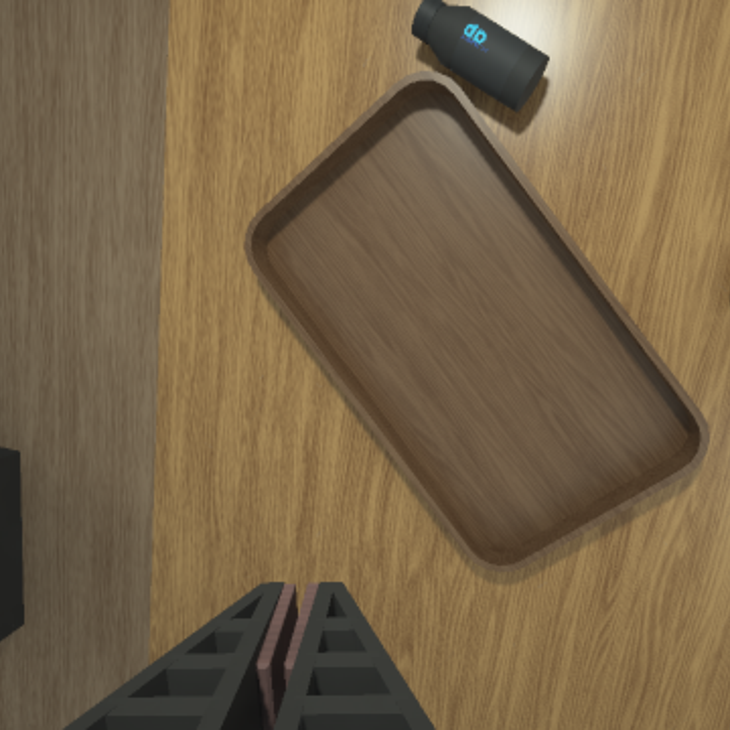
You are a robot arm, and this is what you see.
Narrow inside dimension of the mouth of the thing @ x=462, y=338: 8.2 inches
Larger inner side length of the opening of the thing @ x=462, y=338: 14.2 inches
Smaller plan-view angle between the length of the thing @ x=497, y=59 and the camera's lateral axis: 33°
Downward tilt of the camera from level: 71°
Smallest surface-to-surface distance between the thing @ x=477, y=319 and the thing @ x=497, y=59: 0.3 inches
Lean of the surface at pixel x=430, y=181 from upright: 90°
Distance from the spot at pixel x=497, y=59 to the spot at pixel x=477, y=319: 7.6 inches
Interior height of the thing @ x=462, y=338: 1.2 inches
